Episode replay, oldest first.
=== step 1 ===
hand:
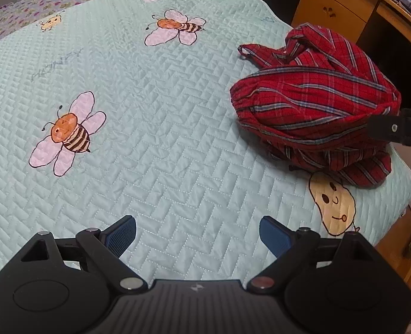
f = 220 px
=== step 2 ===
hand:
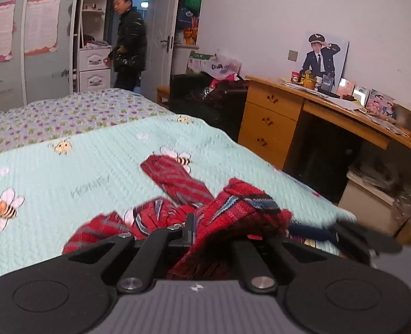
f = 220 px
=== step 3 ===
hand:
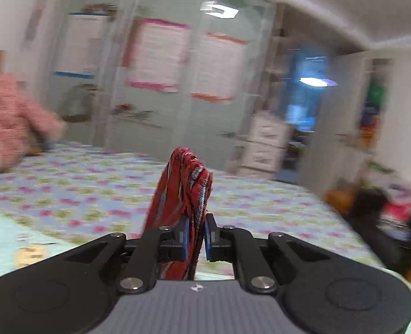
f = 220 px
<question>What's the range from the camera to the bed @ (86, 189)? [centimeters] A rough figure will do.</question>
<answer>about 71 centimeters</answer>
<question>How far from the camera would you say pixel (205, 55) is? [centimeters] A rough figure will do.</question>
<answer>about 174 centimeters</answer>
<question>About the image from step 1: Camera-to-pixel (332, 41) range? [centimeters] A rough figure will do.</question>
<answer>about 24 centimeters</answer>
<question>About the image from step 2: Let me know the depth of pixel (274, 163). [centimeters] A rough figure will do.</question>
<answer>about 141 centimeters</answer>
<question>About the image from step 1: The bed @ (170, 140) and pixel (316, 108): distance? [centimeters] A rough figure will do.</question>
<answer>about 18 centimeters</answer>
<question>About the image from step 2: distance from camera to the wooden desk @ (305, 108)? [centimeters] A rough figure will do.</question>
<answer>about 114 centimeters</answer>
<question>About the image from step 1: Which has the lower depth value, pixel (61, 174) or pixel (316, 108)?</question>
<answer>pixel (316, 108)</answer>
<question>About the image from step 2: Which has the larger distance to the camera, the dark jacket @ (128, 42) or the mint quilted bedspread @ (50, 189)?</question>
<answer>the dark jacket</answer>
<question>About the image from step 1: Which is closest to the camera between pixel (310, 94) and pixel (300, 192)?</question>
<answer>pixel (310, 94)</answer>
